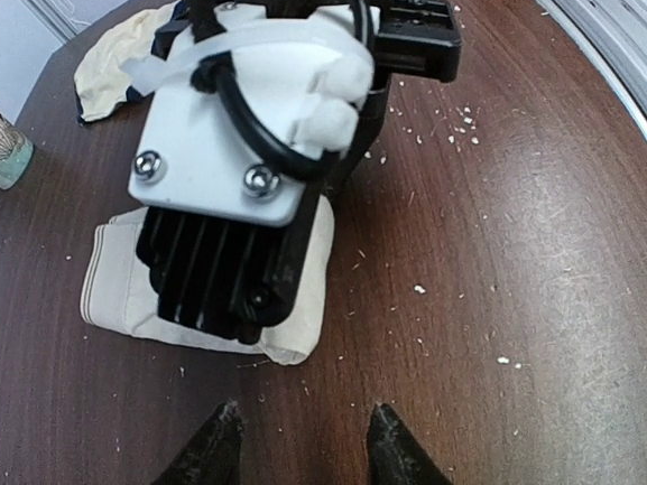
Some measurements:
**Question:** alignment move for the cloth at pixel (102, 84)? Use inches. Leave out the unit. Use signs: + is right and down.
**Answer:** -8.7, -3.3

